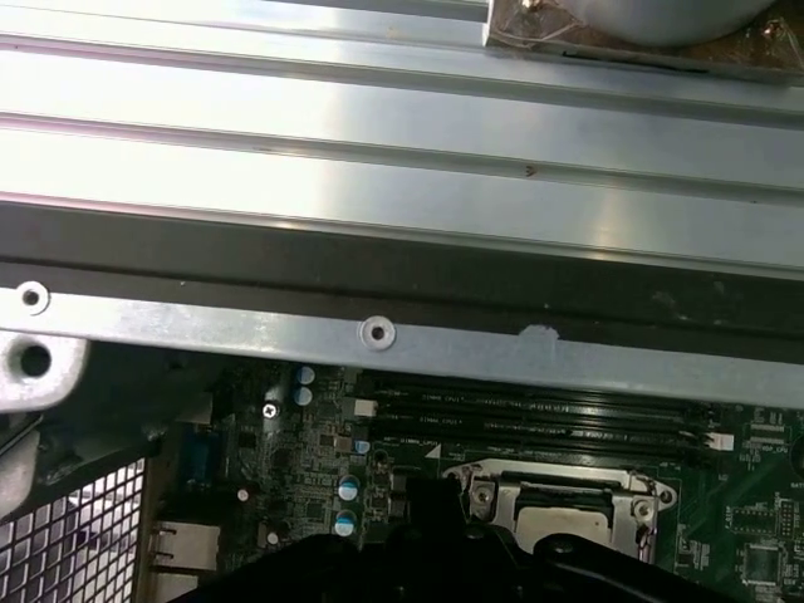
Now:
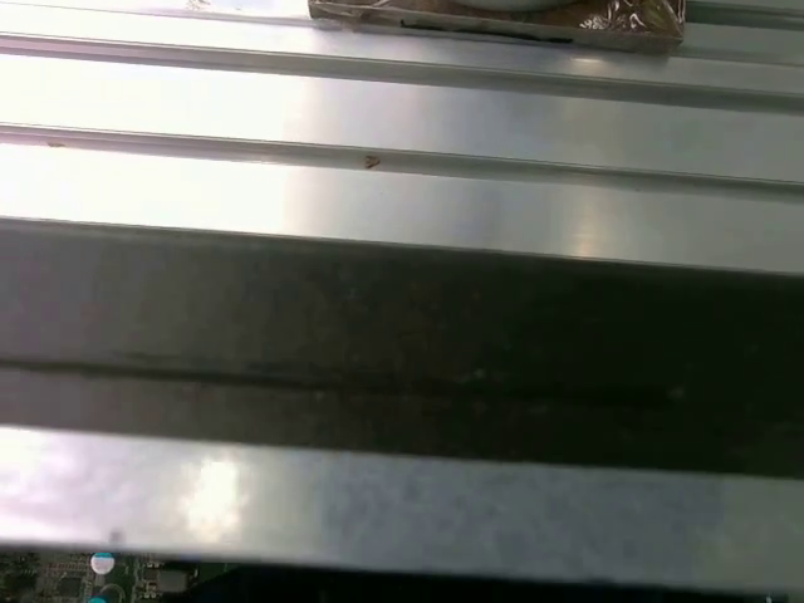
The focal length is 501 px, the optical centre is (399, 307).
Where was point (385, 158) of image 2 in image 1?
[541, 169]
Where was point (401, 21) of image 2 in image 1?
[563, 52]
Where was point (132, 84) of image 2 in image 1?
[334, 99]
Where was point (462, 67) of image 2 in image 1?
[613, 92]
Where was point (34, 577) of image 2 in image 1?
[285, 501]
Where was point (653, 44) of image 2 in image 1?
[778, 76]
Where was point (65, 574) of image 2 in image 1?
[309, 501]
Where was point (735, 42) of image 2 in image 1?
out of view
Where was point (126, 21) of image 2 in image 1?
[328, 45]
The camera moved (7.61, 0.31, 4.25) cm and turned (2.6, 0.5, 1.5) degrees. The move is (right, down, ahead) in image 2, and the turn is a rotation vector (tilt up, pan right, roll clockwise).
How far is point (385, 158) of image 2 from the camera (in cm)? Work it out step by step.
In image 1: (541, 169)
Lens distortion: small
With the camera's turn undone = (541, 169) rotated by (-2.6, -0.5, -1.5) degrees = (531, 190)
Parallax in x = 531 - 385 = 146 px
Pixels from centre = 531 - 399 = 132 px
Depth = (focal length * move right - pixels from centre * move ahead) / parallax = (501 * 7.61 - 132 * 4.25) / 146 = (3812.61 - 561) / 146 = 3251.61 / 146 = 22.3 cm
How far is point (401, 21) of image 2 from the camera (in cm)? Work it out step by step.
In image 1: (563, 52)
Lens distortion: small
With the camera's turn undone = (563, 52) rotated by (-2.6, -0.5, -1.5) degrees = (548, 77)
Parallax in x = 548 - 401 = 147 px
Pixels from centre = 548 - 399 = 149 px
Depth = (focal length * move right - pixels from centre * move ahead) / parallax = (501 * 7.61 - 149 * 4.25) / 147 = (3812.61 - 633.25) / 147 = 3179.36 / 147 = 21.6 cm
